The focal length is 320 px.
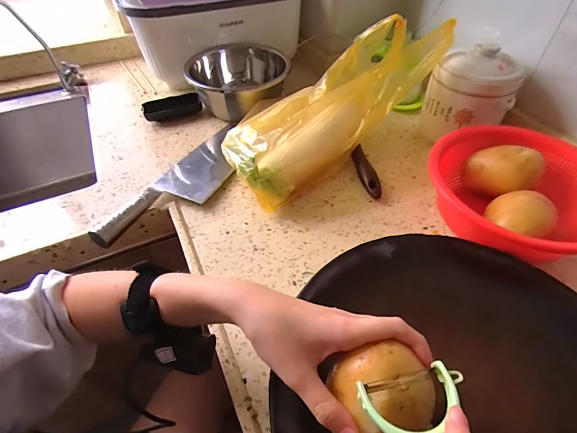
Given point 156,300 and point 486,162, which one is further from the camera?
point 486,162

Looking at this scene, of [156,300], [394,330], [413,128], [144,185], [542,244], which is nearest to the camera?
[394,330]

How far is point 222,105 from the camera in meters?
0.61

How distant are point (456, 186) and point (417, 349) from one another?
0.34 m

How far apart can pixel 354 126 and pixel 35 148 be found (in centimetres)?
77.8

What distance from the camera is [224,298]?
24.1 centimetres

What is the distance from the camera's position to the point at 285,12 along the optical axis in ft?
2.26

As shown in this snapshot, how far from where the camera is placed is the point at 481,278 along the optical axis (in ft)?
1.14

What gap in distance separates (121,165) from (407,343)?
53.6 cm

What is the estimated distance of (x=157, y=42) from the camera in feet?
2.26

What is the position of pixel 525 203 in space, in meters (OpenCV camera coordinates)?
(0.287, -0.016, 0.383)

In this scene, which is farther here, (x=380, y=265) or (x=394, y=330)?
(x=380, y=265)

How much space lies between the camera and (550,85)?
505 mm

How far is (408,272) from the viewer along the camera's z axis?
356mm

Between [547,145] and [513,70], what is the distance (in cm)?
12.4

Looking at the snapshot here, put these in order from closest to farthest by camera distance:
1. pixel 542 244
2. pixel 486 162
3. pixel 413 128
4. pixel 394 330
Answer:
1. pixel 394 330
2. pixel 542 244
3. pixel 486 162
4. pixel 413 128

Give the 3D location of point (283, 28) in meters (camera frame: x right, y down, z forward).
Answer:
(-0.010, -0.424, 0.733)

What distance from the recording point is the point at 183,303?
25.6cm

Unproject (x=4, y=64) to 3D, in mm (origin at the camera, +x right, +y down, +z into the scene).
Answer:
(-664, -355, 780)

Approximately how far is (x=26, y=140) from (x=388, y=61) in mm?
827

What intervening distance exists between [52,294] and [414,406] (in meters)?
0.31

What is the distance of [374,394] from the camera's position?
0.20 metres

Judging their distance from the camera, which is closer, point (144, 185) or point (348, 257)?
point (348, 257)
